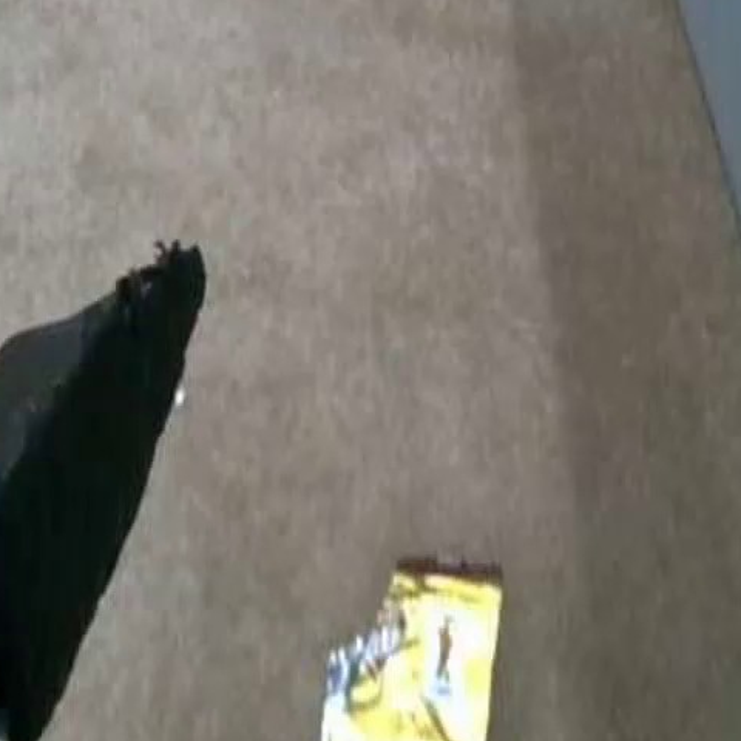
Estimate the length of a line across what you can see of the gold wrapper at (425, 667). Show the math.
Physical size ≈ 7.4 cm
Edge pixels: (328, 657), (493, 674)
Apparent size = √((493 − 328)² + (674 − 657)²) = 166 px
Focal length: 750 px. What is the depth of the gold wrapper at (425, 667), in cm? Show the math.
Distance from the camera = focal length × physical size / apparent size = 750 × 7.4 / 166 = 33.4 cm
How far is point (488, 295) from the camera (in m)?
0.45
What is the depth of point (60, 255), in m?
0.48
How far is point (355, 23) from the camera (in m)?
0.55
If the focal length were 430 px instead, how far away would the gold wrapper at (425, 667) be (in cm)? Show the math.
Distance from the camera = focal length × physical size / apparent size = 430 × 7.4 / 166 = 19.2 cm
